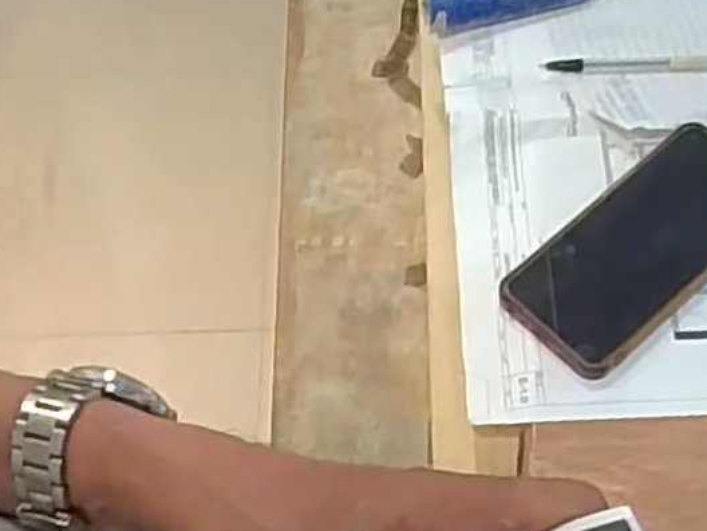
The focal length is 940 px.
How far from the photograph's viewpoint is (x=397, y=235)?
0.65 metres

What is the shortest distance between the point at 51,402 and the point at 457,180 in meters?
0.32

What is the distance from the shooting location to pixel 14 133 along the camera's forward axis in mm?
2184

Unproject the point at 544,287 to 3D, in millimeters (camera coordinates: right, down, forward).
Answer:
(106, 13, 519)

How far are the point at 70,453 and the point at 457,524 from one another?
0.435 ft

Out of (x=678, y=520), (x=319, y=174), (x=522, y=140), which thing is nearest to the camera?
(x=678, y=520)

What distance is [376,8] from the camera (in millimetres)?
760

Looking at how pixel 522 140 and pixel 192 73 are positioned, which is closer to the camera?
pixel 522 140

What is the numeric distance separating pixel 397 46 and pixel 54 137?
1615 mm

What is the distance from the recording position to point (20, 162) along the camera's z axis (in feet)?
7.28

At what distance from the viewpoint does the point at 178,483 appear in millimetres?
301

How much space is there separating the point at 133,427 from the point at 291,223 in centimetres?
34.7

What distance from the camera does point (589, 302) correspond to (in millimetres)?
514

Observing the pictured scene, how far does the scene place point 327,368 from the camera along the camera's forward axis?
597 mm

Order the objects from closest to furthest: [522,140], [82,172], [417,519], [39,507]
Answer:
[417,519] → [39,507] → [522,140] → [82,172]

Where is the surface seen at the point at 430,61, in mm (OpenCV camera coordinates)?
(53, -138, 653)

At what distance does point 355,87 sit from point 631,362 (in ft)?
1.06

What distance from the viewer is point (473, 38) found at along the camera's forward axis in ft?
2.09

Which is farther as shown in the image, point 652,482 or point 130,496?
point 652,482

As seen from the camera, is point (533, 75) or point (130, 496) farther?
point (533, 75)

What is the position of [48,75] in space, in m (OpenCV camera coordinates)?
(-0.660, -0.407, 2.098)

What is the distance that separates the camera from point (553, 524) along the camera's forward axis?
29.8 centimetres

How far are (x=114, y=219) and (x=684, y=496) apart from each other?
196.1cm
